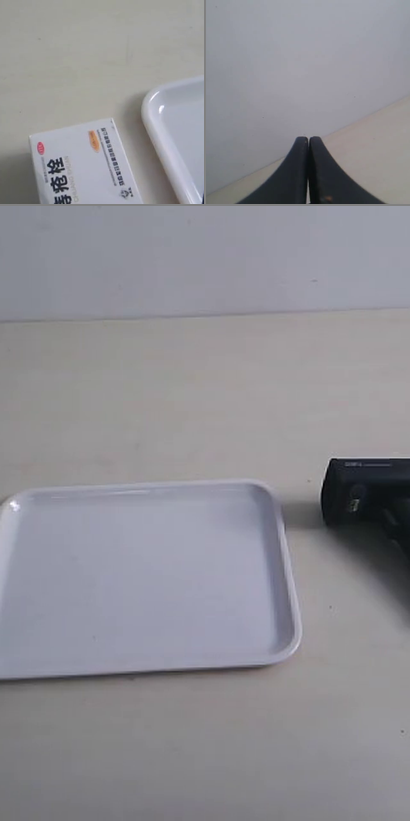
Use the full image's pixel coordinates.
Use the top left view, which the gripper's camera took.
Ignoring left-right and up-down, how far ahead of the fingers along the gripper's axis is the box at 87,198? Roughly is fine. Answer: About 2 cm along the axis.
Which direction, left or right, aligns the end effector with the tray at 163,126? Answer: The answer is right.
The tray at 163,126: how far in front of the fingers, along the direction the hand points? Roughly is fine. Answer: 11 cm or so.
